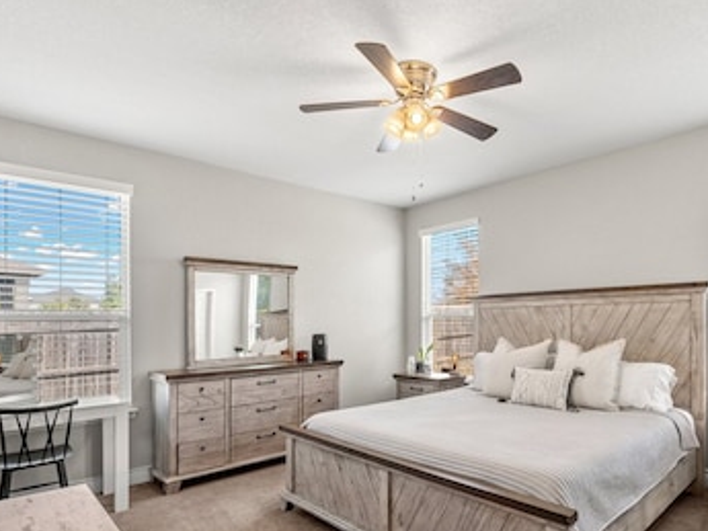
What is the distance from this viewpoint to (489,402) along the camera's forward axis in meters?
3.54

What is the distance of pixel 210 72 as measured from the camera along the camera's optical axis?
3.22 m

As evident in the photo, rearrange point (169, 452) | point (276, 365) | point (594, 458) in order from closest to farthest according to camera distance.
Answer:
1. point (594, 458)
2. point (169, 452)
3. point (276, 365)

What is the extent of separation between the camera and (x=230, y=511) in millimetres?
3377

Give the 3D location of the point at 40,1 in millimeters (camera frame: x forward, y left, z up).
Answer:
(2664, 1365, 1152)

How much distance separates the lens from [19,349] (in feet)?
12.7

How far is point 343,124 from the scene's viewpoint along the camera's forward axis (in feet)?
12.6

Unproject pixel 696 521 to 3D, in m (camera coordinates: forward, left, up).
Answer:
(2.62, -2.16, -1.61)

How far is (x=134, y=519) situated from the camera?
3.37 metres

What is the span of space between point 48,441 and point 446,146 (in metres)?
3.67

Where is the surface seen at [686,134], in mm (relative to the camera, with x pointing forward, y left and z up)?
(3632, -2597, 1007)

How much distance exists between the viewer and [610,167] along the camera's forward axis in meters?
4.12

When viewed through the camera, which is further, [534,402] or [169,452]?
[169,452]

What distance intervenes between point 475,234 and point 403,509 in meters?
3.61

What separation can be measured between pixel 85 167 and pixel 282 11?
97.1 inches

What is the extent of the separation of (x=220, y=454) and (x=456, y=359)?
2615mm

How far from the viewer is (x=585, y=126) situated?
3609 millimetres

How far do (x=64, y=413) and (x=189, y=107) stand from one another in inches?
91.5

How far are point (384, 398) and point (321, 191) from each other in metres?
2.52

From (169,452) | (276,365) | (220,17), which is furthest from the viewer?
(276,365)

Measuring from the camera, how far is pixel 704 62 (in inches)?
106

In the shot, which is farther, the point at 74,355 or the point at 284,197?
the point at 284,197

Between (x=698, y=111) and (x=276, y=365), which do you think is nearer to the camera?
(x=698, y=111)
